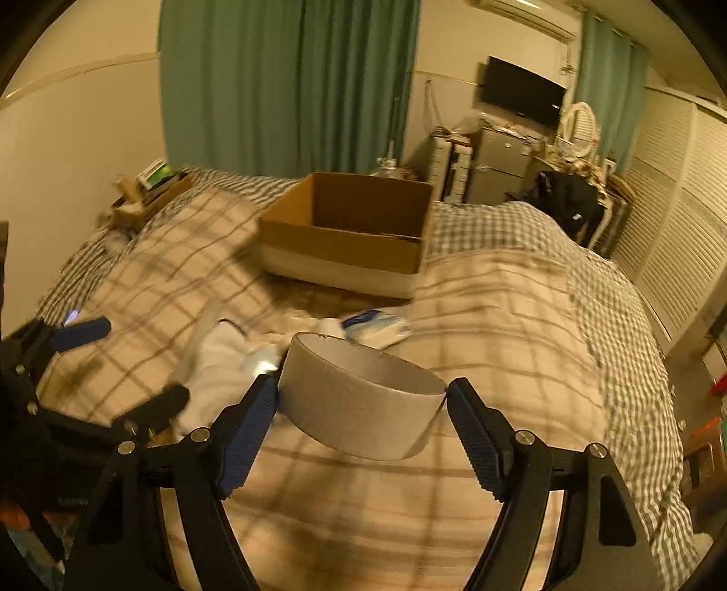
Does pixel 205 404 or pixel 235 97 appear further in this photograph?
pixel 235 97

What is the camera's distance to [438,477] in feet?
0.451

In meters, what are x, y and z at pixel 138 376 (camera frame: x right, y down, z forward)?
(-0.200, 0.063, 0.185)

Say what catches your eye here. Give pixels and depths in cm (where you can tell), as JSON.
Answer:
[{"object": "wide cardboard ring", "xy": [363, 400]}, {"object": "open cardboard box", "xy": [350, 237], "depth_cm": 31.0}, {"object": "plaid blanket", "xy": [500, 318], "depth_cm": 27.4}]

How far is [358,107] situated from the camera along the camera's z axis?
74.58 inches

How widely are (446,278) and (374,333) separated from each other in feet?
0.619

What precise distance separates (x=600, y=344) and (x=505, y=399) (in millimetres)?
328

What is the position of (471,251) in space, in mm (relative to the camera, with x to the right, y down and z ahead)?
(176, -87, 423)

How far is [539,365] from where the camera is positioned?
0.717 feet

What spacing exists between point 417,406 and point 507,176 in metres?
2.161

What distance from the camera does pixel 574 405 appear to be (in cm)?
19.1

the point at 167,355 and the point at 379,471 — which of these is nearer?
the point at 379,471

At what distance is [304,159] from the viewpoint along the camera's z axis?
7.188 ft

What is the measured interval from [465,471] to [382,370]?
83 mm

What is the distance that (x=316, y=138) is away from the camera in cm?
210.3

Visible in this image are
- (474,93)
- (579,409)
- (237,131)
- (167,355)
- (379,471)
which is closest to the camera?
(379,471)

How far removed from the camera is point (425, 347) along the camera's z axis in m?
0.250

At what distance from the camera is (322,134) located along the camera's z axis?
2079 mm
